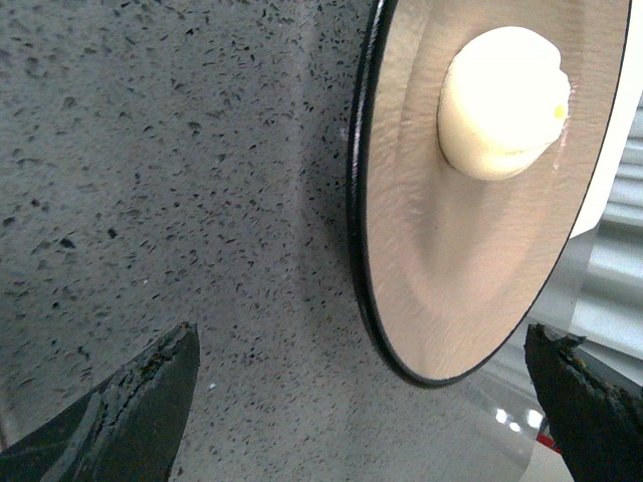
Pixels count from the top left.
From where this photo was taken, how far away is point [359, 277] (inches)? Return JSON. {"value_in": 4.3}
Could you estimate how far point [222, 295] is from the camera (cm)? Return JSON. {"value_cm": 13.5}
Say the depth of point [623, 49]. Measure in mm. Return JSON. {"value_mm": 211}
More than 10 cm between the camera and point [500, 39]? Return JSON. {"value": true}
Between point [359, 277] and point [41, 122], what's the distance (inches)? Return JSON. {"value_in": 3.3}
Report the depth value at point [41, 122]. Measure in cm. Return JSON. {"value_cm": 8.8}
